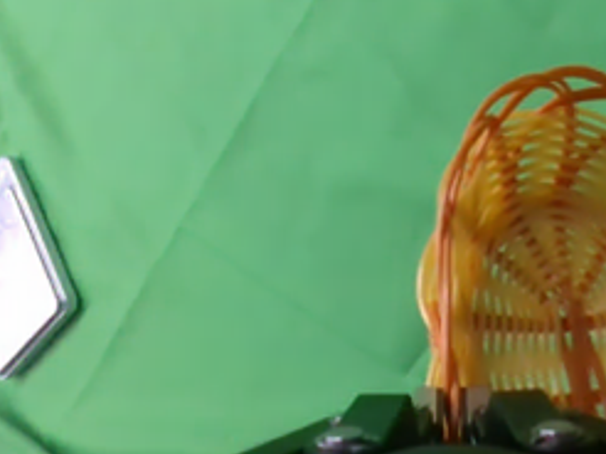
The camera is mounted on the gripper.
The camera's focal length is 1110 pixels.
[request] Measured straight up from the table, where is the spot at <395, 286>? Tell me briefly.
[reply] It's 0.000 m up.
